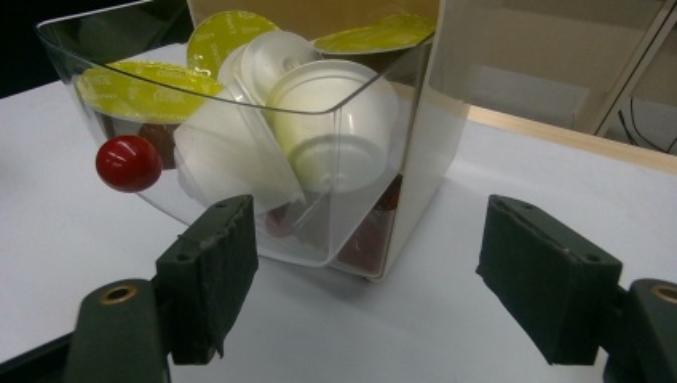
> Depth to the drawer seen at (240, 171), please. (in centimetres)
10.9
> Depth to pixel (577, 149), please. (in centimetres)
37.3
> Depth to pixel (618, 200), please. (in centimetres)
31.0
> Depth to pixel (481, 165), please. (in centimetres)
34.1
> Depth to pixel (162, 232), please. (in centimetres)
26.1
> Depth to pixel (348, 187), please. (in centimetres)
12.3
